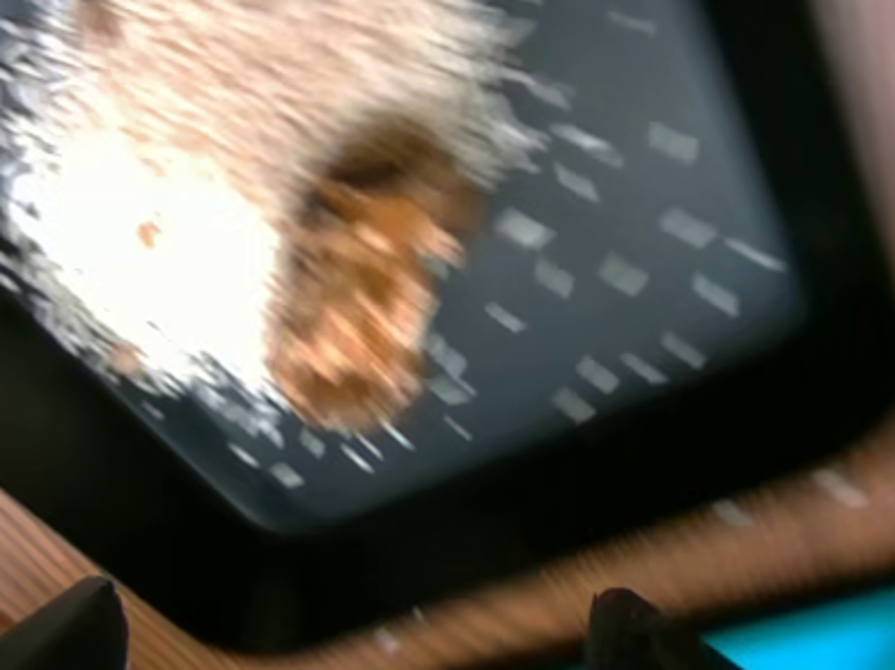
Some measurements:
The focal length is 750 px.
Q1. Robot: what's my move to the black tray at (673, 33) in my own frame, on all axes?
A1. Right 2.4 in; up 2.5 in; forward 3.4 in

